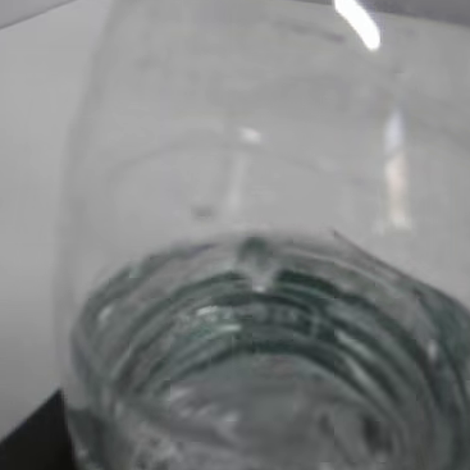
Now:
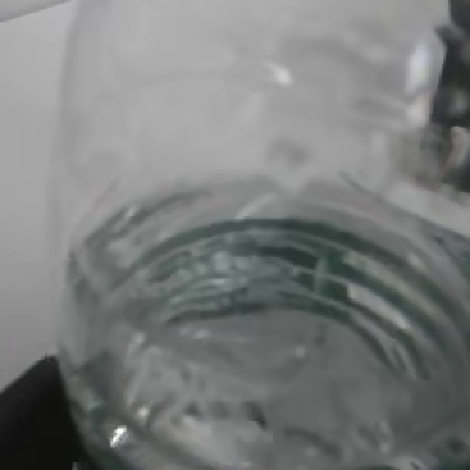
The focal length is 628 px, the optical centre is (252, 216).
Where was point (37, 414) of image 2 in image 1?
on the gripper
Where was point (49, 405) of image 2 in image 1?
on the gripper
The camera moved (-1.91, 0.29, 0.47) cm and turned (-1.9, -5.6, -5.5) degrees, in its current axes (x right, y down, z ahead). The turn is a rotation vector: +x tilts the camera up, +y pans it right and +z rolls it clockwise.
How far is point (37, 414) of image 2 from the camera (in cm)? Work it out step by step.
Match in image 1: it moves with the camera, so can't triangulate
Depth by eye ~ 10.0 cm
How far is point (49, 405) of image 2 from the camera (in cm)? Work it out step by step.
Match in image 1: it moves with the camera, so can't triangulate
Depth by eye ~ 10.4 cm
